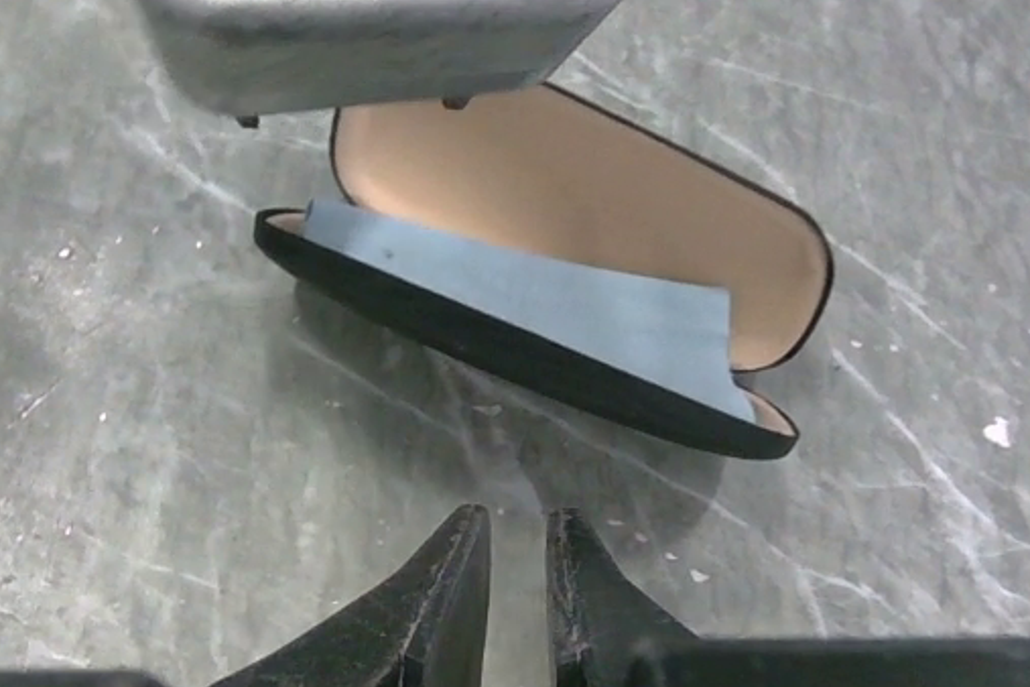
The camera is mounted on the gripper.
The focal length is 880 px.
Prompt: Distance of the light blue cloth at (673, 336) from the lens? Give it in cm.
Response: It's about 27.8 cm away.

